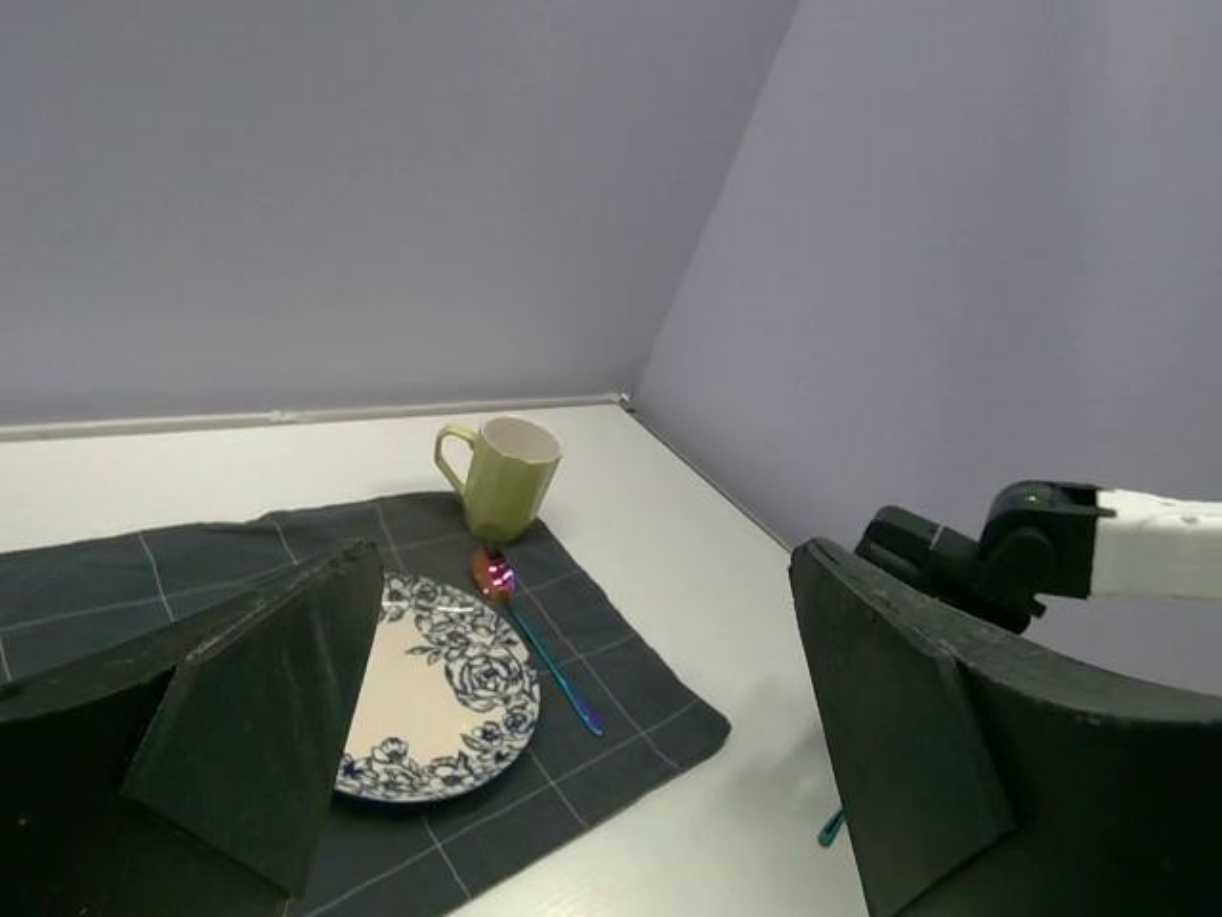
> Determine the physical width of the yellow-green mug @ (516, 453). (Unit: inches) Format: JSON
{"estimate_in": 4.4}
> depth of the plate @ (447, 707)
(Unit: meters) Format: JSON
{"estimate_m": 0.558}
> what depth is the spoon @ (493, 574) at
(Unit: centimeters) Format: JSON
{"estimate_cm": 68.6}
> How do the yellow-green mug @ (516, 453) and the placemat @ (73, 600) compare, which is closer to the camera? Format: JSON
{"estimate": "placemat"}
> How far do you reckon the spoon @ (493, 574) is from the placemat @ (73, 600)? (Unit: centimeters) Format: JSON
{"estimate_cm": 31.6}
